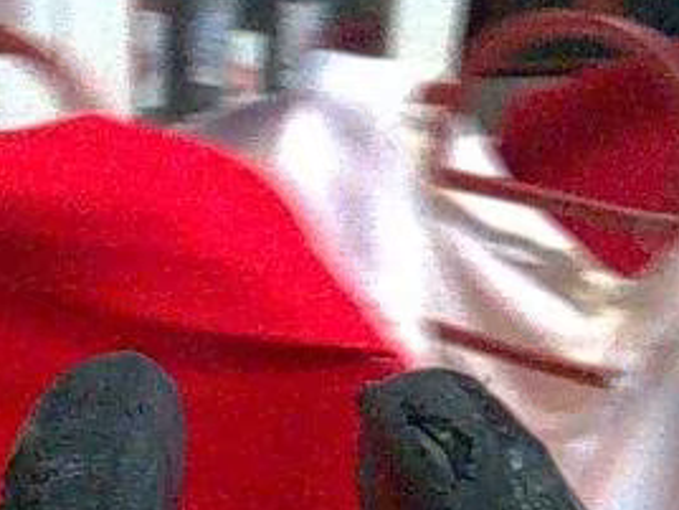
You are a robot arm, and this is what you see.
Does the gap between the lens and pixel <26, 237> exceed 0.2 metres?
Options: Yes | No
Yes

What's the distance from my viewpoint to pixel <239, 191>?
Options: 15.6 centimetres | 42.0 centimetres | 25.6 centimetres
25.6 centimetres

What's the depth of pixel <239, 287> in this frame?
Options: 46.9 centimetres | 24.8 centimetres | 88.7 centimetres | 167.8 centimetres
24.8 centimetres

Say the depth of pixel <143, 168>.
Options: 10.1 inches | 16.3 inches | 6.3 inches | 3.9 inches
10.1 inches

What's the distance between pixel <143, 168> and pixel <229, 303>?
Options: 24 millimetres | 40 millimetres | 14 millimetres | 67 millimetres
40 millimetres

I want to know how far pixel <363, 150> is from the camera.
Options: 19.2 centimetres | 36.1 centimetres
36.1 centimetres

